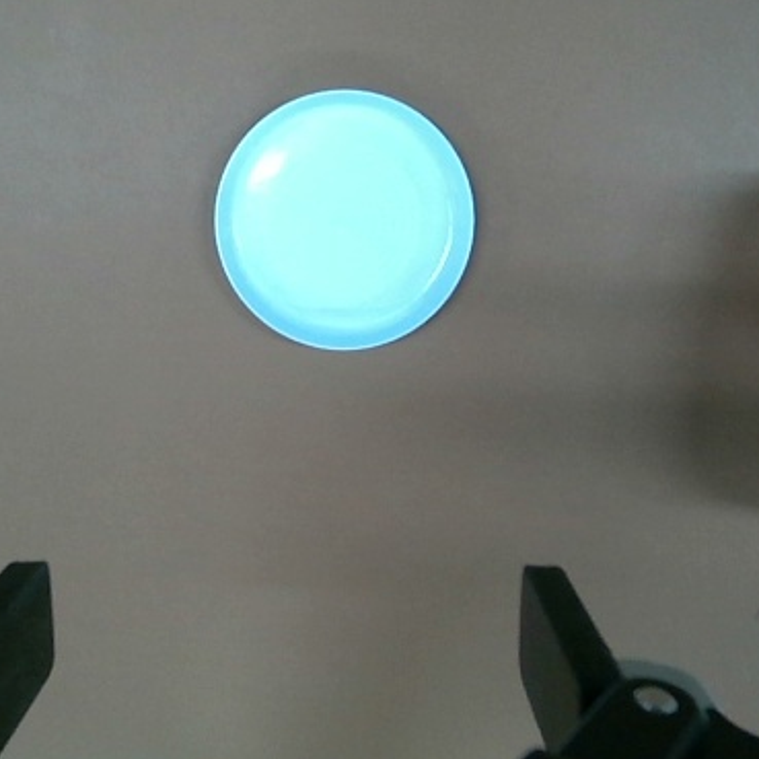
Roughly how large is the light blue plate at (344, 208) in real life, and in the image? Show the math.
Actual size ≈ 18.5 cm
Edges: (345, 91), (345, 348)
Size in the image = 348 − 91 = 257 px
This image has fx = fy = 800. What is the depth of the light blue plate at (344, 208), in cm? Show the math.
Distance = focal length × actual size / size in the image = 800 × 18.5 / 257 = 57.6 cm
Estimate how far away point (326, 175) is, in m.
0.582
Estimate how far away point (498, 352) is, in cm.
60.2
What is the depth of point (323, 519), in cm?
62.0
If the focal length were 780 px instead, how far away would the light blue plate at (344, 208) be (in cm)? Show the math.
Distance = focal length × actual size / size in the image = 780 × 18.5 / 257 = 56.1 cm
